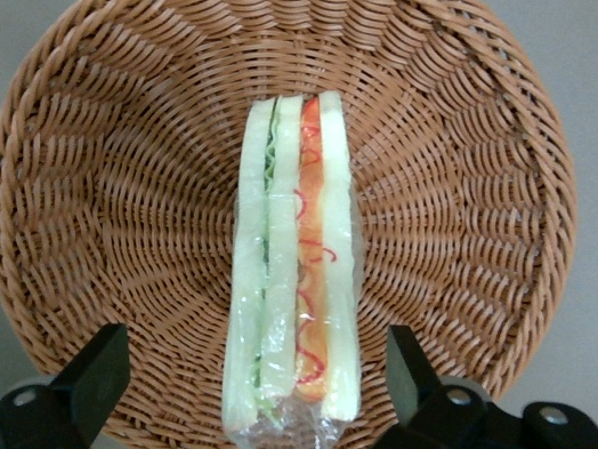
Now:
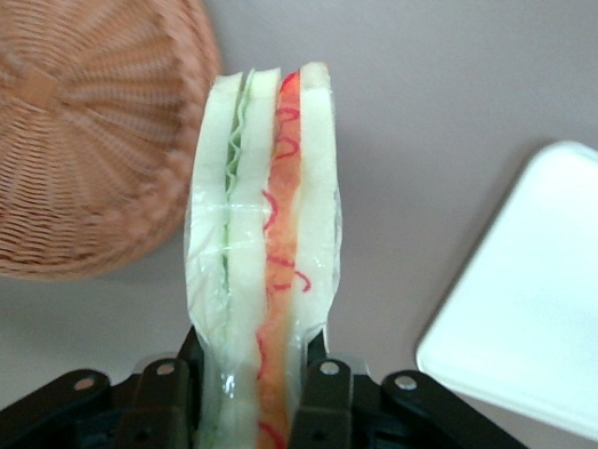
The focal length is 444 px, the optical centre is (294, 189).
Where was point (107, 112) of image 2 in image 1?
hidden
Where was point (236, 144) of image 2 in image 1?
moved
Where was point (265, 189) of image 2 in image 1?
moved
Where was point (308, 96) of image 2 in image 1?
moved
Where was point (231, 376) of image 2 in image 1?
moved
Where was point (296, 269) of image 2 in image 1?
moved
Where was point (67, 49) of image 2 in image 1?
hidden
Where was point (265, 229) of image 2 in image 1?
moved
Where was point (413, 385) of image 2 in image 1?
on the gripper
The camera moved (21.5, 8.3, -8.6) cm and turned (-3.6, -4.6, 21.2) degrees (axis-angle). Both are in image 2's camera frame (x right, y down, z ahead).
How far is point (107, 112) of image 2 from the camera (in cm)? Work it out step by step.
Match in image 1: hidden, so can't triangulate
Estimated depth ≈ 35.5 cm
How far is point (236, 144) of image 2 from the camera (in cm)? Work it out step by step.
Match in image 1: it moved, so can't triangulate
Estimated depth ≈ 14.4 cm
